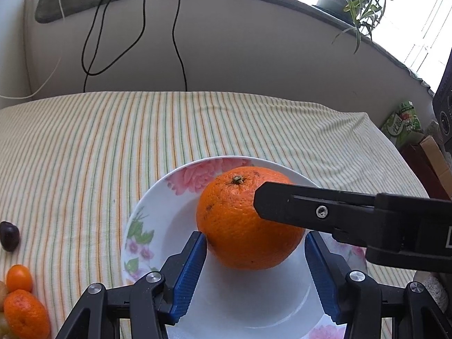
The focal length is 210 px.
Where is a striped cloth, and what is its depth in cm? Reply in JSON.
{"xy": [81, 207], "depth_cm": 13.4}
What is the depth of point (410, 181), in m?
0.325
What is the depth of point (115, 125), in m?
0.202
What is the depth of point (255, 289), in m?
0.140
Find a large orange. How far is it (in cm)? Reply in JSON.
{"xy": [242, 240], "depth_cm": 10.8}
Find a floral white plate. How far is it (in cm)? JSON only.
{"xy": [252, 329], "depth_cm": 11.6}
